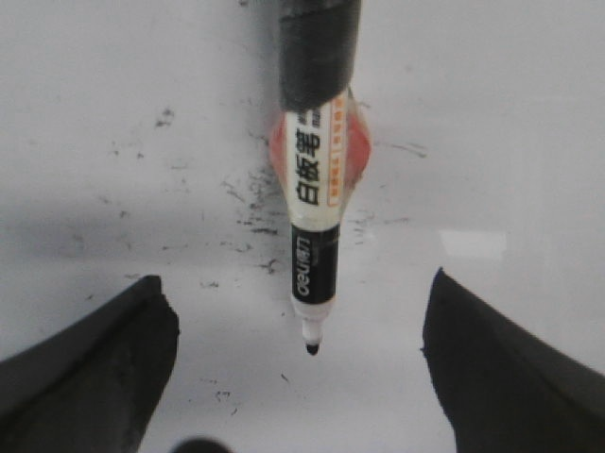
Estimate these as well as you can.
Say the depth of the spot at pixel (206,157).
A. 0.602 meters B. 1.220 meters C. 0.147 meters D. 0.297 meters
C
Which is farther out, the spot at pixel (298,337) or the spot at pixel (226,150)?
A. the spot at pixel (226,150) B. the spot at pixel (298,337)
B
I want to know how far the whiteboard marker located at (312,218) is from the camera.
A. 0.032 meters B. 0.080 meters C. 0.126 meters D. 0.051 meters
C
Say how much deeper the spot at pixel (139,340) sits than the spot at pixel (47,368).
A. 0.010 meters B. 0.005 meters C. 0.021 meters
C
